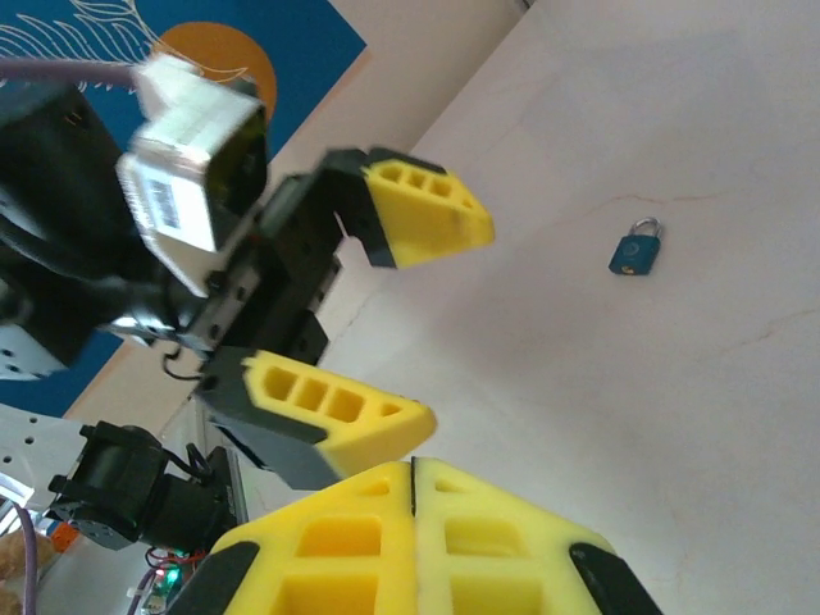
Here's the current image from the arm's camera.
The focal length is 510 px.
width across the padlock:
24 mm
the padlock camera distance:
314 mm
